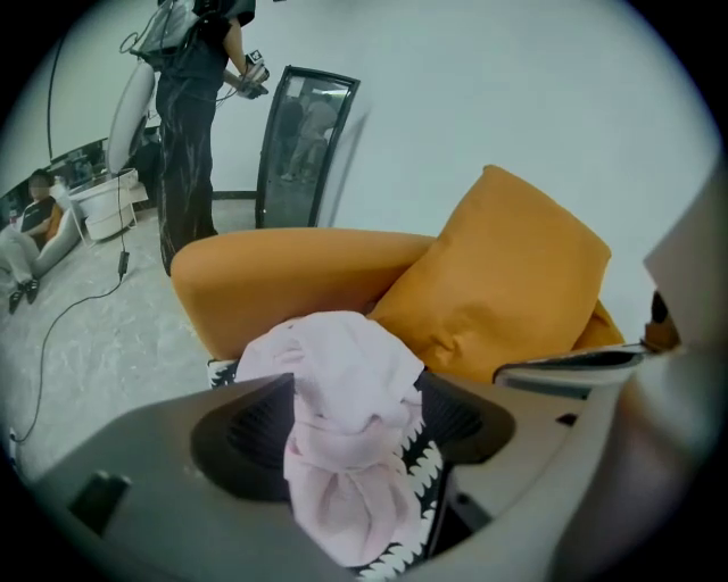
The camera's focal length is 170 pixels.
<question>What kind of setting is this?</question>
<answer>It is an indoor room with pale walls and a grey marble-patterned floor.</answer>
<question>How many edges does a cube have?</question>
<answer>Twelve edges</answer>
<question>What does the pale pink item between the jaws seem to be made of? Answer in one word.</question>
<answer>Fabric</answer>
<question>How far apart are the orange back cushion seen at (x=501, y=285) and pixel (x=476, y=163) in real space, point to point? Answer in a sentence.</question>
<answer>It comes to 47.5 cm.</answer>
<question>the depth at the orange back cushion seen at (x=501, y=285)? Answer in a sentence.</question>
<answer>The depth is 22.1 cm.</answer>
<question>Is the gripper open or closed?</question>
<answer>It is partly open, with its jaws apart on either side of a bunched pale pink cloth.</answer>
